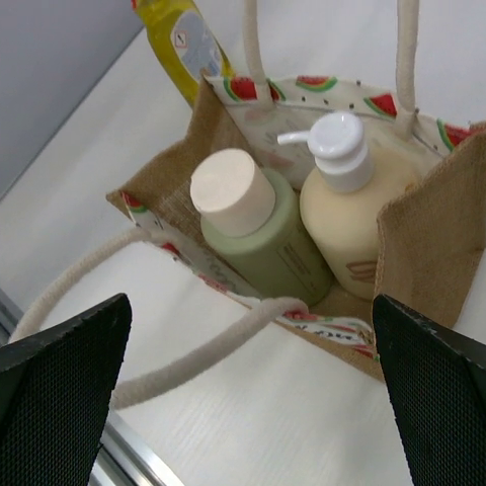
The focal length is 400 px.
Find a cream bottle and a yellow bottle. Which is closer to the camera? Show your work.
Cream bottle: pixel (355, 177), depth ≈ 22.0 cm
Yellow bottle: pixel (186, 50), depth ≈ 44.2 cm
Depths: 22.0 < 44.2
Closer: cream bottle
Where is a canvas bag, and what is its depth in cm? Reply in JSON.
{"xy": [434, 227], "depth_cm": 23.6}
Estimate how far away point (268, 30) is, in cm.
56.1
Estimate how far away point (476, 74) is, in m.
0.39
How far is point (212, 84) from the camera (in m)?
0.30
